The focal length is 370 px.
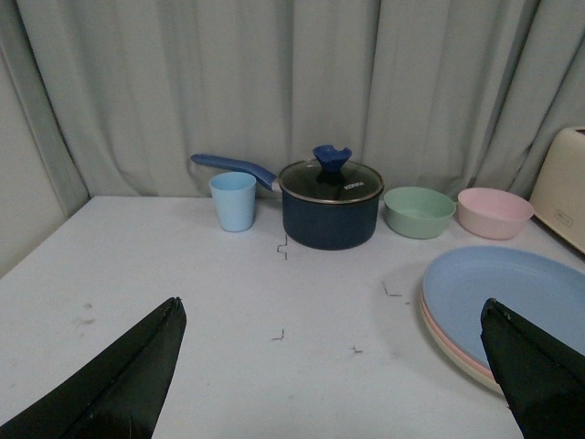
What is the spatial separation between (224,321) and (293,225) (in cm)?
19.5

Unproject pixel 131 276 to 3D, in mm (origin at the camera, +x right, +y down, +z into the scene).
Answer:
(-232, 75, 524)

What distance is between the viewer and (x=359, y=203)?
0.529 metres

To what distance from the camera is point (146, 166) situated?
2.209 feet

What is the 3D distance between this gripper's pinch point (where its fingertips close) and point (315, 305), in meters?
0.380

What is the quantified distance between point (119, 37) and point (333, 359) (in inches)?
21.48

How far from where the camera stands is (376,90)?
57.6 centimetres

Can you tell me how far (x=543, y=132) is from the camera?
24.19 inches

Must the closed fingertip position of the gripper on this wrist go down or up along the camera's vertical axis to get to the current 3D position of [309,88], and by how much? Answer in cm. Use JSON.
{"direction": "up", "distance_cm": 23.7}

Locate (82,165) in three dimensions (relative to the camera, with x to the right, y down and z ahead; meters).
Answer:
(-0.390, -0.109, 0.673)

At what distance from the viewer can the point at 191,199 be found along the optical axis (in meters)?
0.721

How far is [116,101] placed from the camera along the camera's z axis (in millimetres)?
602

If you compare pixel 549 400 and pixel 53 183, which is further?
pixel 53 183

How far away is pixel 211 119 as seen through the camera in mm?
609

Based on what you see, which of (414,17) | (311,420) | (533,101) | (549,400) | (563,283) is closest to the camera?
(549,400)

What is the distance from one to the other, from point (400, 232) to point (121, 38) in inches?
20.90

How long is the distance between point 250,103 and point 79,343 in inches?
16.50

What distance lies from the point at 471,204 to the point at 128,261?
590 mm

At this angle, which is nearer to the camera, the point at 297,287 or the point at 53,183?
the point at 297,287

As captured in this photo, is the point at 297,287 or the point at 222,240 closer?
the point at 297,287

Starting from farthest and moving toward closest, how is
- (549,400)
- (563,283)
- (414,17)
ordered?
1. (414,17)
2. (563,283)
3. (549,400)

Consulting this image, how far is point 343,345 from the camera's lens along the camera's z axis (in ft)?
1.366

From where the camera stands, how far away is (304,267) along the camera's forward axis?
0.541 metres

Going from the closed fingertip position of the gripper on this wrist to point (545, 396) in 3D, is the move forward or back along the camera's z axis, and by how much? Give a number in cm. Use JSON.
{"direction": "back", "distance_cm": 2.4}

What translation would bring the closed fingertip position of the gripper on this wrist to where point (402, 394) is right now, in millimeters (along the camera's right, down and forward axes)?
(101, 149, 261)

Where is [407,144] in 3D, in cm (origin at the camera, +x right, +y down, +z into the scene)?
(19.9, -13.8, 63.2)

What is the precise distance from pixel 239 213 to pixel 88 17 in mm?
363
